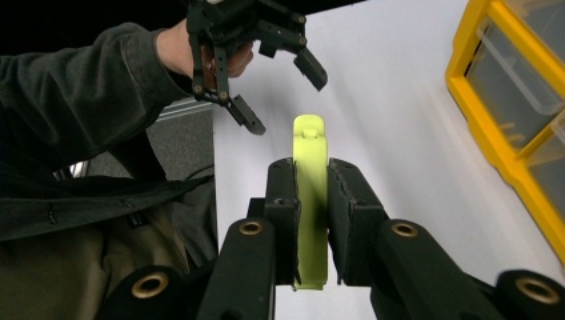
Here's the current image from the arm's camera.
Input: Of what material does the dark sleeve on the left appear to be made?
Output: Woven fabric
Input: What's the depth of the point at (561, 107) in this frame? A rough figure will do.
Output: 22 cm
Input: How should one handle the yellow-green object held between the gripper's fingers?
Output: Grip it firmly by its sides and set it down gently before releasing it.
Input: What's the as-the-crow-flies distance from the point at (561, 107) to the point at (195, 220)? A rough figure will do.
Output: 44 cm
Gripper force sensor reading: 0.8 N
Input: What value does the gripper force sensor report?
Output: The gripper force sensor reports 0.8 N.
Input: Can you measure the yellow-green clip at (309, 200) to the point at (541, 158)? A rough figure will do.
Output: 28 cm
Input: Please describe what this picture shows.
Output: A black gripper holds a slender yellow-green object above a white surface, with a person holding a second gripper on the left and a yellow-framed storage unit on the right.
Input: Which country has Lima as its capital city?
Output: Peru
